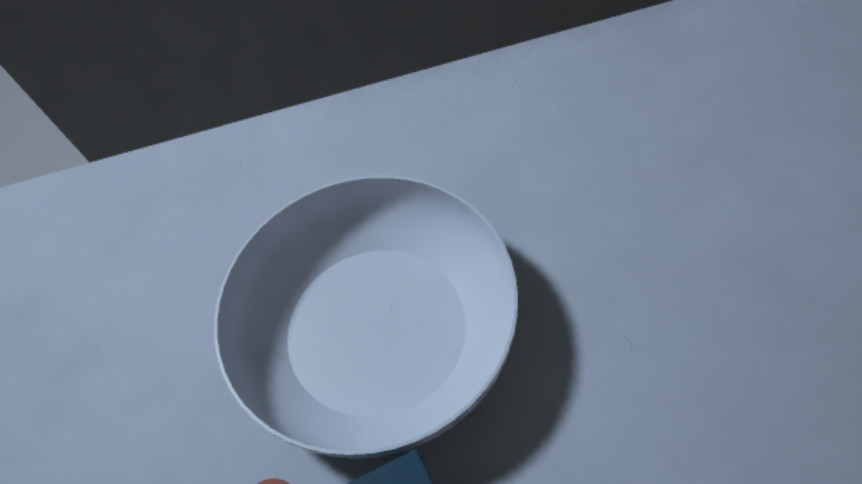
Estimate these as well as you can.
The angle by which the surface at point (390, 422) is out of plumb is 61 deg.
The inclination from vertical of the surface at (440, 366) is 90 deg.
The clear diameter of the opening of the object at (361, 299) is 15.2 cm.
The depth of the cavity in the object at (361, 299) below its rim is 3.6 cm.
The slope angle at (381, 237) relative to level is 30 deg.
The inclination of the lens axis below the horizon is 58 deg.
